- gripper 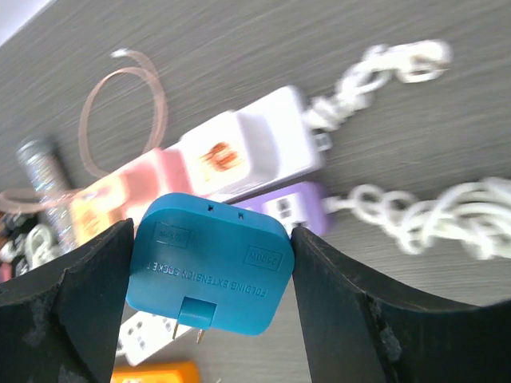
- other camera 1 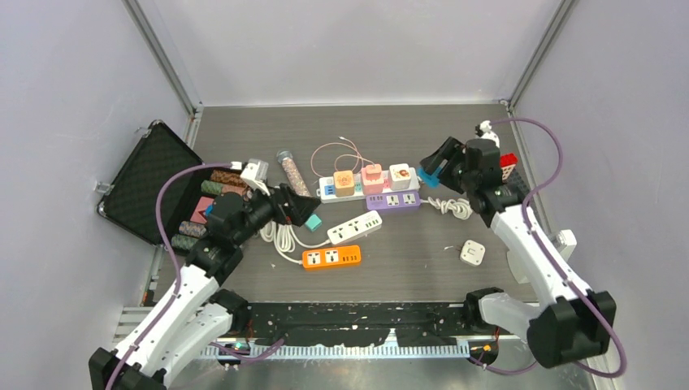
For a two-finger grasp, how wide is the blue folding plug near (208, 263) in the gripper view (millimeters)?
Approximately 64 mm
